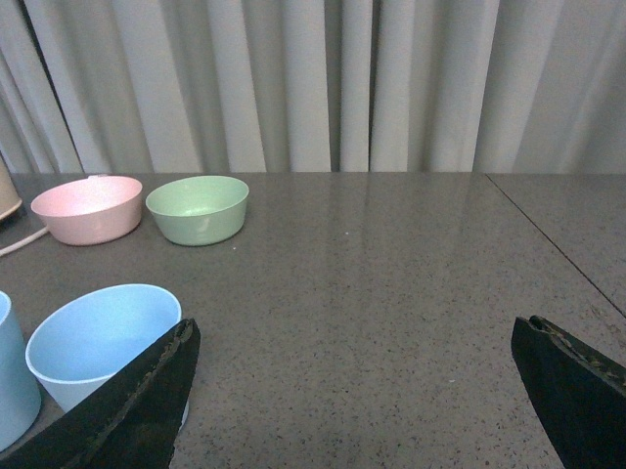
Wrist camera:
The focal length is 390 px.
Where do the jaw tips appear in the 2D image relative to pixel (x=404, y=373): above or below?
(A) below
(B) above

(B) above

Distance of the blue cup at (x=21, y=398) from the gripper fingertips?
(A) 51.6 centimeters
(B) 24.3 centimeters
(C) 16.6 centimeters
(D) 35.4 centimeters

(B) 24.3 centimeters

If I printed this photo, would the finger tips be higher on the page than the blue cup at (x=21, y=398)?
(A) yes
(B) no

(A) yes

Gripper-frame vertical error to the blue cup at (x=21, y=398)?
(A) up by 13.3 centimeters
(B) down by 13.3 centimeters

(B) down by 13.3 centimeters

